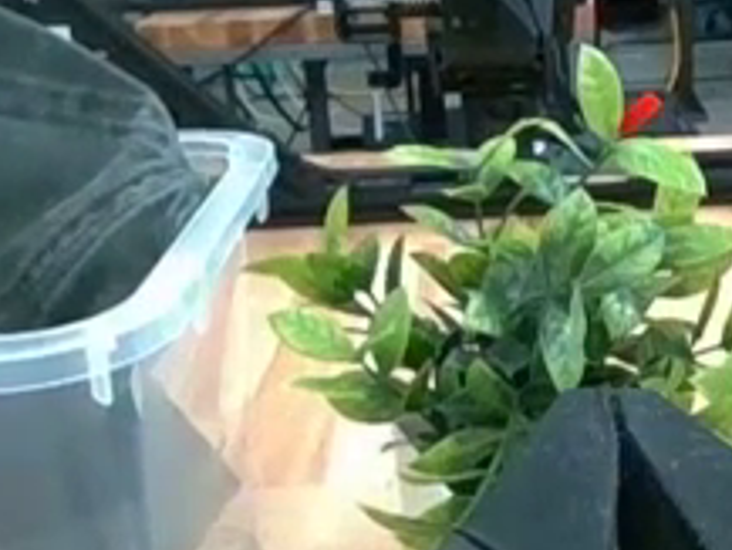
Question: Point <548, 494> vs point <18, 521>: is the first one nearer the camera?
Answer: yes

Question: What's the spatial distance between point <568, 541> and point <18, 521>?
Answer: Point <18, 521> lies at a distance from point <568, 541> of about 21 centimetres.

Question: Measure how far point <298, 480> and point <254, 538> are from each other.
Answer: Measured in 3D, the distance from point <298, 480> to point <254, 538> is 4 centimetres.

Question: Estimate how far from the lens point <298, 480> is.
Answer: The distance from the camera to point <298, 480> comes out to 46 centimetres.

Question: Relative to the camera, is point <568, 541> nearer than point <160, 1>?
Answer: yes

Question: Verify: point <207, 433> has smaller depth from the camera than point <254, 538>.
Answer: yes

